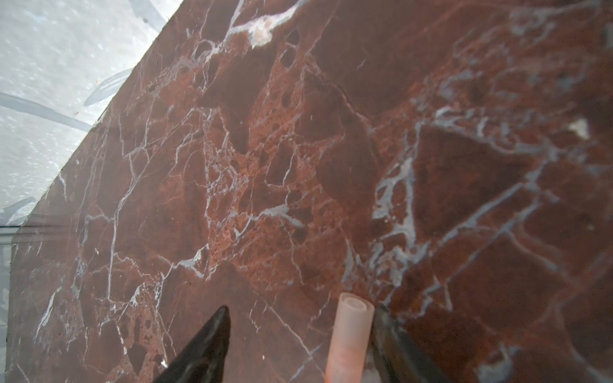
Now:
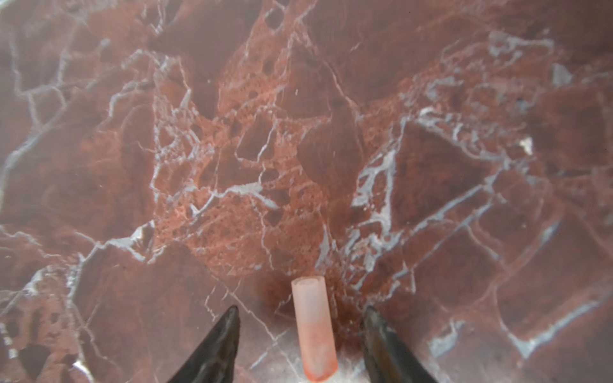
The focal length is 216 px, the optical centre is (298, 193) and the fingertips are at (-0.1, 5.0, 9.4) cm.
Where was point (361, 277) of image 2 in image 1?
[388, 293]
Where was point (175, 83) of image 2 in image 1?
[217, 129]
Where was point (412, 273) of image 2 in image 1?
[446, 288]
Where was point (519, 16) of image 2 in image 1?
out of view
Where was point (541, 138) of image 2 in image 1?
[600, 117]
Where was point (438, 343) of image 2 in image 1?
[488, 371]
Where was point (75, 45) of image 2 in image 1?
[153, 114]
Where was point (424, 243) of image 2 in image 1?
[456, 254]
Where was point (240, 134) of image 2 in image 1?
[268, 163]
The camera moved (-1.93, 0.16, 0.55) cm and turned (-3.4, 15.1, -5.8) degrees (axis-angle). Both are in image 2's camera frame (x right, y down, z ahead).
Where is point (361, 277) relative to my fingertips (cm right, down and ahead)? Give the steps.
Same point in image 1: (388, 293)
Lens distortion: small
Corrected for the turn = (388, 293) rotated by (3.4, -15.1, 5.8) degrees = (316, 277)
Shift in x = 316 − 361 = -45 px
Pixels from centre = 316 − 298 = 18 px
Depth = (focal length × move right − pixels from centre × move ahead) / shift = (216 × (-1.93) − 18 × 0.55) / (-45) = (-416.88 − 9.9) / (-45) = -426.78 / (-45) = 9.5 cm
Right of the camera ≈ 2.8 cm
Down from the camera ≈ 3.5 cm
Offset = (right, down, depth) − fingertips = (2.8, 3.5, 9.5) − (-0.1, 5.0, 9.4) = (2.9, -1.5, 0.1) cm
Between the fingers? maybe
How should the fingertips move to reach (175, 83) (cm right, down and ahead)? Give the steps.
Same point in image 1: (217, 129)
Lens distortion: small
Corrected for the turn = (217, 129) rotated by (3.4, -15.1, 5.8) degrees = (150, 91)
Shift in x = 150 − 175 = -25 px
Pixels from centre = 150 − 298 = -148 px
Depth = (focal length × move right − pixels from centre × move ahead) / shift = (216 × (-1.93) − (-148) × 0.55) / (-25) = (-416.88 − (-81.4)) / (-25) = -335.48 / (-25) = 13.4 cm
Right of the camera ≈ -7.6 cm
Down from the camera ≈ -6.4 cm
Offset = (right, down, depth) − fingertips = (-7.6, -6.4, 13.4) − (-0.1, 5.0, 9.4) = (-7.5, -11.4, 4.0) cm
Between the fingers? no
